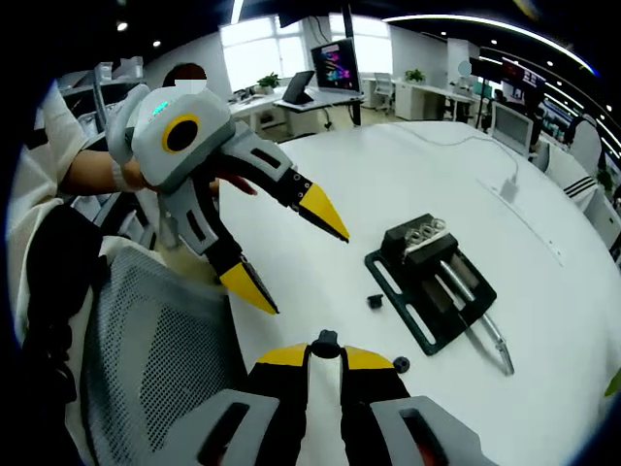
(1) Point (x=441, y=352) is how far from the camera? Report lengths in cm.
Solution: About 17.6 cm.
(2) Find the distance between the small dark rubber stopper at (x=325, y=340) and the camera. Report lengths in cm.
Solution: About 11.6 cm.
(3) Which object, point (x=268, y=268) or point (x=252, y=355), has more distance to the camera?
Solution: Point (x=268, y=268).
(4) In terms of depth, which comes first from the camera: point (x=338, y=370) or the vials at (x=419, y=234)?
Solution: Point (x=338, y=370).
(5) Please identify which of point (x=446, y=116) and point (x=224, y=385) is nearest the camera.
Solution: Point (x=224, y=385).
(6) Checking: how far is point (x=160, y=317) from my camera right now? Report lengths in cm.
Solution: About 16.0 cm.
